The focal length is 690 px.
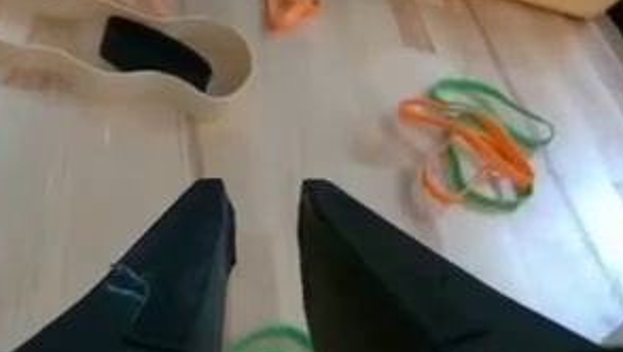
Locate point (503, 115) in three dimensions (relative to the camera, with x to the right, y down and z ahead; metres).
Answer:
(0.111, -0.037, 0.425)

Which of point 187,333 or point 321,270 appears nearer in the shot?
point 187,333

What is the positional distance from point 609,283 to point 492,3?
22.2 centimetres

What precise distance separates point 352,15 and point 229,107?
13.3 centimetres

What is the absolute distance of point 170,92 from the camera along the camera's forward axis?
328 mm

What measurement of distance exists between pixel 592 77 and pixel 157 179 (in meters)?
0.330

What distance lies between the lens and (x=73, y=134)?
0.294 m

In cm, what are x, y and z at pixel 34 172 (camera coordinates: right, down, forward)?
(-11.4, -0.1, 27.4)

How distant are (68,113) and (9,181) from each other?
46 millimetres

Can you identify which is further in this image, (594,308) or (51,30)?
(594,308)

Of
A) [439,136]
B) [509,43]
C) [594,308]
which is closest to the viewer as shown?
[594,308]

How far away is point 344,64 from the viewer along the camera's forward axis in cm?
39.8

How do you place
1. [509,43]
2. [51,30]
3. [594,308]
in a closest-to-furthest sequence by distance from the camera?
[51,30], [594,308], [509,43]

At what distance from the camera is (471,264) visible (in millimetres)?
344

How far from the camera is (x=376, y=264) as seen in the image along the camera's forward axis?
8.0 centimetres

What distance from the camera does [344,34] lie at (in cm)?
41.6

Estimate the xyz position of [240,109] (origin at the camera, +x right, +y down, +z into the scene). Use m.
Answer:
(-0.036, -0.034, 0.345)

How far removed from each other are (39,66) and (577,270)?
0.922 ft

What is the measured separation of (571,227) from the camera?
38.8 cm

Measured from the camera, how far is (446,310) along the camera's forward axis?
71 mm

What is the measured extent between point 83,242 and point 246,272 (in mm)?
67

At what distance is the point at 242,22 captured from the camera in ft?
1.267

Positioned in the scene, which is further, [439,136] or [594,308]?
[439,136]
